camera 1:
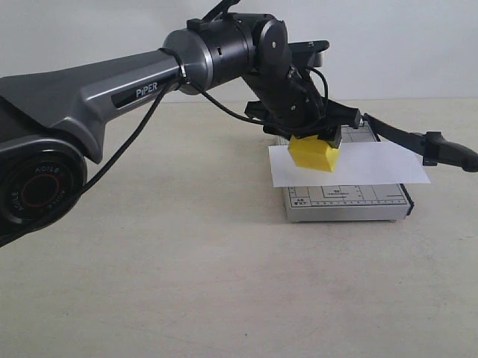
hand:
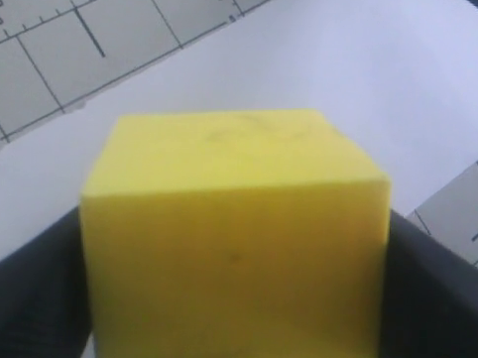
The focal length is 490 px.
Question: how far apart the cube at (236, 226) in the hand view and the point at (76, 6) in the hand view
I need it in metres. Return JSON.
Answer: {"result_m": 0.130}

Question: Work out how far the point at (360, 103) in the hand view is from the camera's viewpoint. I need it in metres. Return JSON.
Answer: {"result_m": 0.208}

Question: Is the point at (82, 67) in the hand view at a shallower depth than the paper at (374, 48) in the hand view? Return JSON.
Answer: {"result": true}

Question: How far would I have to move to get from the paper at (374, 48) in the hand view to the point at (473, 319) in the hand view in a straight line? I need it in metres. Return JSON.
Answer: {"result_m": 0.161}

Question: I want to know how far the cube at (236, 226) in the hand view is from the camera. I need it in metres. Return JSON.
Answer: {"result_m": 0.096}

